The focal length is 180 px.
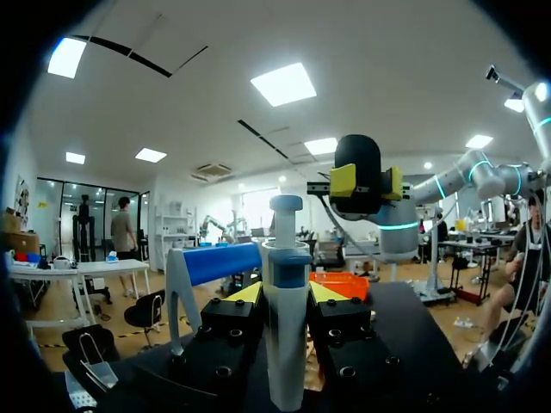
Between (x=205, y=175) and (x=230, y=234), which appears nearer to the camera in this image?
(x=230, y=234)

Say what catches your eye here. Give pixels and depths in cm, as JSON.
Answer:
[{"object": "pipette", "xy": [286, 327], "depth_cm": 8.7}]

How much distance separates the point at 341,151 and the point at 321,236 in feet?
15.380

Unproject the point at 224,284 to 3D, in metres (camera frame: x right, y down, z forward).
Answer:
(-1.065, 1.216, 2.953)

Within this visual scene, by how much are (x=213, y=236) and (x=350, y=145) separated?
4.856 meters

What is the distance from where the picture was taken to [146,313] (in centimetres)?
82.6

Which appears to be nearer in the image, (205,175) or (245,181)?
(205,175)

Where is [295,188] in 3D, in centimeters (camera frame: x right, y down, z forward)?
(36.5, -87.5, 595.1)

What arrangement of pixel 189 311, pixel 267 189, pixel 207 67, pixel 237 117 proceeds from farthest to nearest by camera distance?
pixel 267 189
pixel 237 117
pixel 207 67
pixel 189 311

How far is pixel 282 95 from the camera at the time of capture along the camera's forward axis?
182.8 cm

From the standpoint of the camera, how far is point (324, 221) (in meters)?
5.493

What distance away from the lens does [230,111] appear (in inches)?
83.76

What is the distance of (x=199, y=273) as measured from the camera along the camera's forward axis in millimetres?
305

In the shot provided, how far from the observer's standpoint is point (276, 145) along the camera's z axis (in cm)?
332.0

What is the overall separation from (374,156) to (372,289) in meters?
0.735

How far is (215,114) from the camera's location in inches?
84.11

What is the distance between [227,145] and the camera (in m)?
3.145

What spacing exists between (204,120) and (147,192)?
350.5 centimetres
